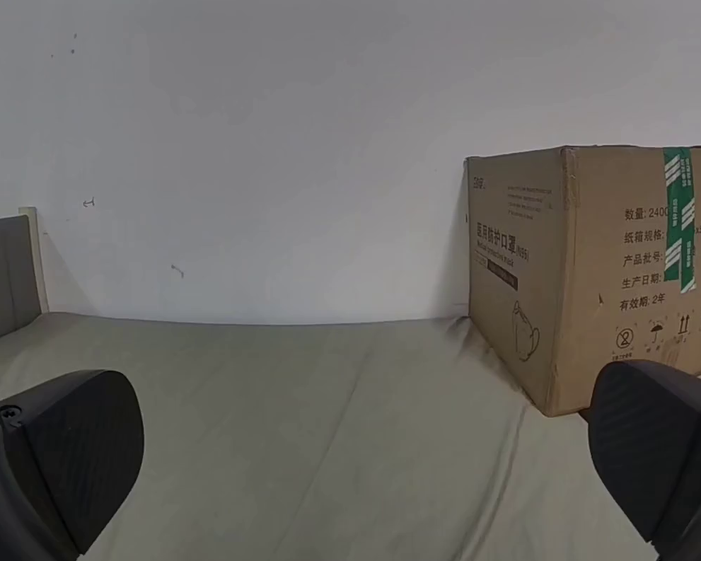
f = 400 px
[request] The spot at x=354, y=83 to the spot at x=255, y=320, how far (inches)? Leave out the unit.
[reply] 31.5
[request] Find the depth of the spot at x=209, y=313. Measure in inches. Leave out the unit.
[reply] 50.0
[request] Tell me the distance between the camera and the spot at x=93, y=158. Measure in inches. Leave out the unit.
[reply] 45.0
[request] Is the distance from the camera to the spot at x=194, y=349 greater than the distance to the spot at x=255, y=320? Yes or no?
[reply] No
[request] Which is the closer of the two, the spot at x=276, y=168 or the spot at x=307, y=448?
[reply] spot at x=307, y=448
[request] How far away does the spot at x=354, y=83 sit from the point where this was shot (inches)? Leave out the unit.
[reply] 42.8
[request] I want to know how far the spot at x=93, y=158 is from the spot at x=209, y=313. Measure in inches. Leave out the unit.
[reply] 25.8
